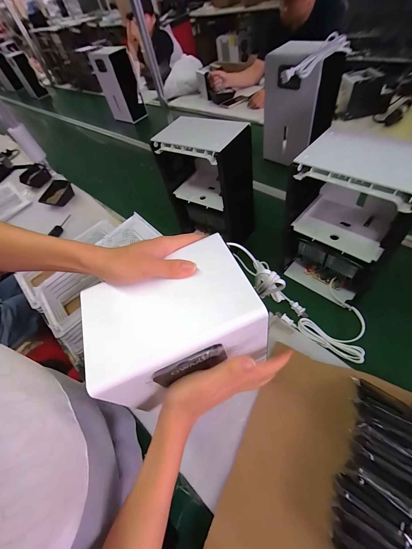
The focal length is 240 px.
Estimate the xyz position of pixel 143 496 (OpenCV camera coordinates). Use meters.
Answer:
(-0.061, 0.220, 0.234)

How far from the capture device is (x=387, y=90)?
3.310 feet

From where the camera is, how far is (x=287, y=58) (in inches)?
29.04

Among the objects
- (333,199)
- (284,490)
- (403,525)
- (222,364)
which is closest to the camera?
(222,364)

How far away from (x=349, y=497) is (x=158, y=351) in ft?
1.254

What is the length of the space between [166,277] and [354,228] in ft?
1.462

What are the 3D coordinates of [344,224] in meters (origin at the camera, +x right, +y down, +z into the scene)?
(0.307, -0.110, 0.523)

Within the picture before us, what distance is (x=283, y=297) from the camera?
2.070 feet

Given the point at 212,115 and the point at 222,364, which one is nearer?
the point at 222,364

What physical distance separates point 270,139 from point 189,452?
3.646 feet

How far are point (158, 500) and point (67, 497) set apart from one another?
3.64 inches

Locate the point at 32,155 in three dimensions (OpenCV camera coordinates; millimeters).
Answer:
(-944, -649, 1286)

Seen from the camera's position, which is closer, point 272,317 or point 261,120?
point 272,317

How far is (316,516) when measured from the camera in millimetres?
383

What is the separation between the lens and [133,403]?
0.968 feet

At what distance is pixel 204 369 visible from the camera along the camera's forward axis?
0.270m

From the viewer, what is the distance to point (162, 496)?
0.236 metres

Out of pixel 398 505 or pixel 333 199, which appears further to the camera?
pixel 333 199

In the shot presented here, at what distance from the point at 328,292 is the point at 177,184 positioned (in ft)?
1.713

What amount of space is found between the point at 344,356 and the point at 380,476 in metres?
0.210

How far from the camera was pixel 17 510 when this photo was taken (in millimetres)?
146

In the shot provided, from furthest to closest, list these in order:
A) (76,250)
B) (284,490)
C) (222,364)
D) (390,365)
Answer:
(390,365) → (284,490) → (76,250) → (222,364)

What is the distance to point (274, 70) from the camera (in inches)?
31.07
